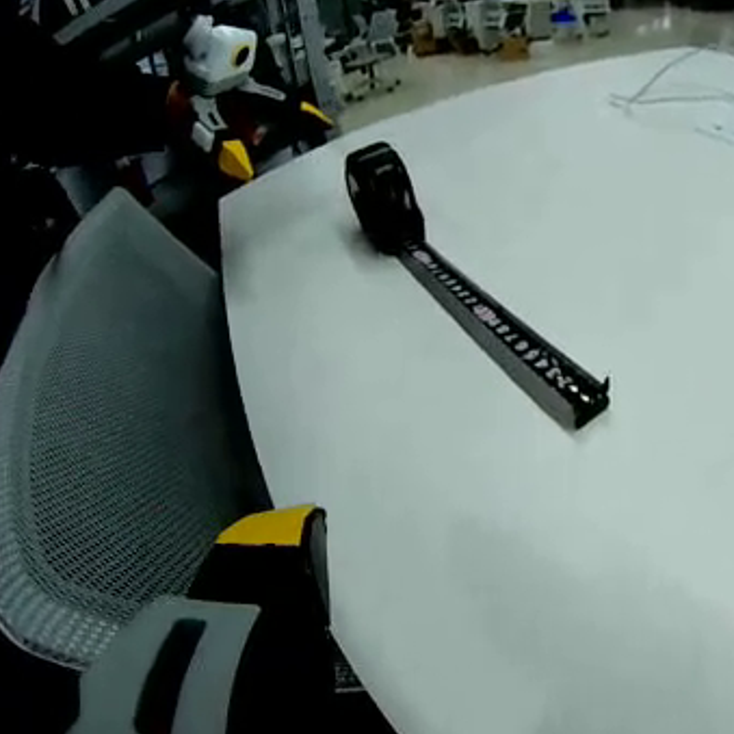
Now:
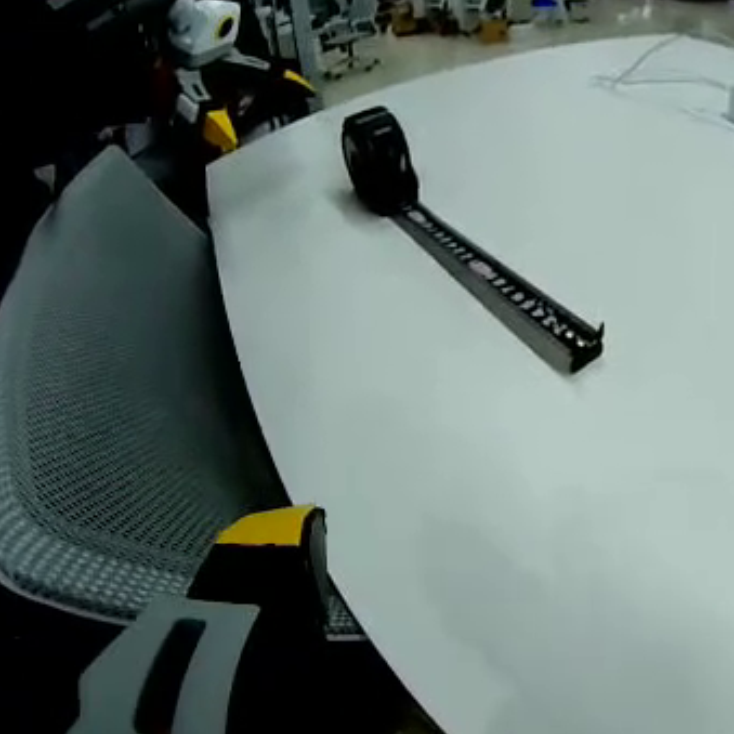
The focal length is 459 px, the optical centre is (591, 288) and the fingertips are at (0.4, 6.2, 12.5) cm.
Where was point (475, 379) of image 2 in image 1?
[477, 435]
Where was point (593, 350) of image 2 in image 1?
[598, 405]
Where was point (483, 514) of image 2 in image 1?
[485, 575]
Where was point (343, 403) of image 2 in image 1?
[345, 456]
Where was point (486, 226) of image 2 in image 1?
[491, 265]
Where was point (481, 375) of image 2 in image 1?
[484, 430]
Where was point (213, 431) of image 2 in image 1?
[219, 486]
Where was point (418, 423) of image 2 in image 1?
[420, 480]
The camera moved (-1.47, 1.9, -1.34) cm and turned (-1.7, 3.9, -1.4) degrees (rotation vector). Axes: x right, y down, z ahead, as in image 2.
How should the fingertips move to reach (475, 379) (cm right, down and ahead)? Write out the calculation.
Same point in image 1: (477, 435)
Lens distortion: too large to triangulate
Estimated depth ≈ 23.7 cm
Right of the camera ≈ -6.2 cm
Down from the camera ≈ 4.9 cm
Offset = (right, down, depth) - fingertips = (-6.2, 4.9, 23.7) - (0.4, 6.2, 12.5) = (-6.6, -1.3, 11.2) cm
Is that point where the fingertips would close? no
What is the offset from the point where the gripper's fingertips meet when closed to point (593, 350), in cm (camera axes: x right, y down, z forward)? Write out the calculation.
Same point in image 1: (598, 405)
Lens distortion: small
Corrected for the turn = (598, 405) rotated by (1.7, -3.9, 1.4) degrees = (564, 391)
Parallax in y = 391 - 350 = 41 px
Pixels from centre = 391 - 288 = 103 px
Depth = (focal length × move down - pixels from centre × move ahead) / parallax = (459 × 1.9 - 103 × (-1.34)) / 41 = (872.1 - (-138.02)) / 41 = 1010.12 / 41 = 24.6 cm
Right of the camera = (x - centre x) × depth / focal length = (593 - 591) × 24.6 / 459 = 0.1 cm
Down from the camera = (y - centre y) × depth / focal length = (350 - 288) × 24.6 / 459 = 3.3 cm
Offset = (right, down, depth) - fingertips = (0.1, 3.3, 24.6) - (0.4, 6.2, 12.5) = (-0.3, -2.9, 12.1) cm
Is that point where the fingertips would close? no
